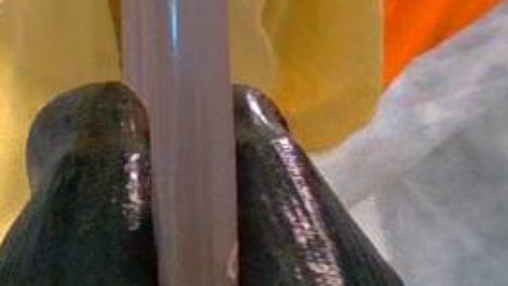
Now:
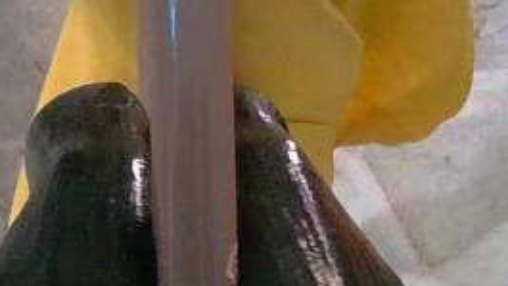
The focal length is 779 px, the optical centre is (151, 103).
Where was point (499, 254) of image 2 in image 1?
hidden
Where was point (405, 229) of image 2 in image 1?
hidden
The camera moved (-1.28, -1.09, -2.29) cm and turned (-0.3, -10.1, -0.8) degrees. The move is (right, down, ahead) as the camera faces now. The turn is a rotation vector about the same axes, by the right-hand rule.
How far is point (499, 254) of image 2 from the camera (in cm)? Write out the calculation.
Match in image 1: hidden, so can't triangulate
Depth by eye ≈ 87.0 cm
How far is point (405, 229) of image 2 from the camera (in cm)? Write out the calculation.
Match in image 1: hidden, so can't triangulate
Depth by eye ≈ 89.6 cm
